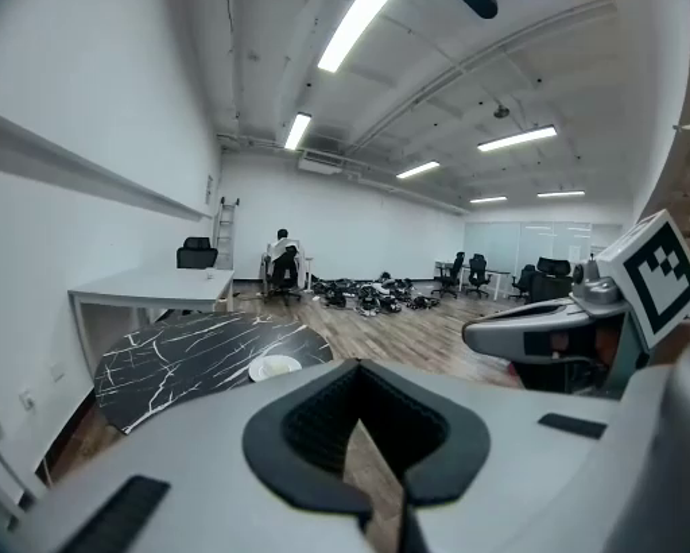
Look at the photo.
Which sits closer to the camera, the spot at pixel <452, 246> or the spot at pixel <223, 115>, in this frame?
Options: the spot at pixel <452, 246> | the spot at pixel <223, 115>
the spot at pixel <223, 115>
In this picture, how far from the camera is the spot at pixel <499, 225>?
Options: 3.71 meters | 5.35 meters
5.35 meters
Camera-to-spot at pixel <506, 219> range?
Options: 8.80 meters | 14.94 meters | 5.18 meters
5.18 meters
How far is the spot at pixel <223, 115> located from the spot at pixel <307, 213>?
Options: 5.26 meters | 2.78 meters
2.78 meters
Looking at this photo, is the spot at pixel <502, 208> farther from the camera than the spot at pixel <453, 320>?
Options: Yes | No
Yes
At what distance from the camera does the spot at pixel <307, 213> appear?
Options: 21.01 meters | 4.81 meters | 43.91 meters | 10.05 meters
4.81 meters
